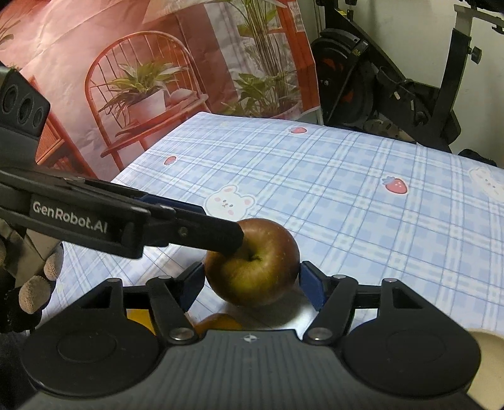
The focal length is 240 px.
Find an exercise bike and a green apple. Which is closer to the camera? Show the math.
Exercise bike: at (366, 94), depth ≈ 82.0 cm
Green apple: at (261, 271), depth ≈ 12.7 cm
Compare the depths: 12.7 < 82.0
Closer: green apple
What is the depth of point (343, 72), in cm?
83.4
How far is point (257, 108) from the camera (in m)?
0.899
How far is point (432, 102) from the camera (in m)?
0.573
